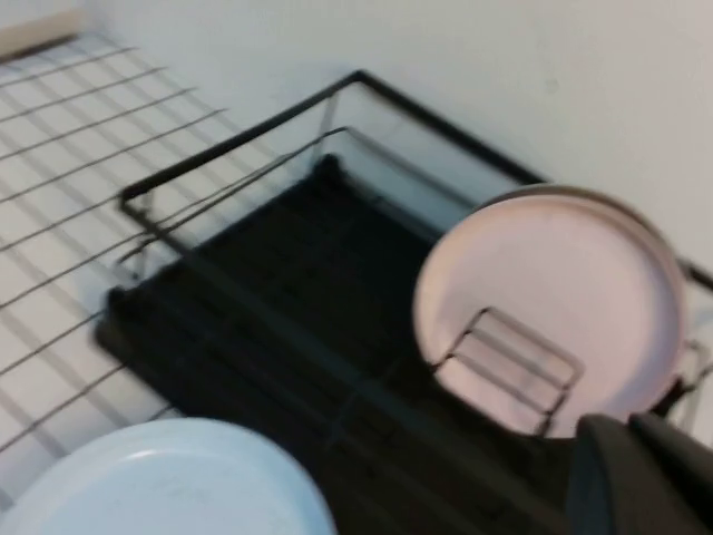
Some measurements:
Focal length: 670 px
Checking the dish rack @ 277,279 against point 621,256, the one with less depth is point 621,256.
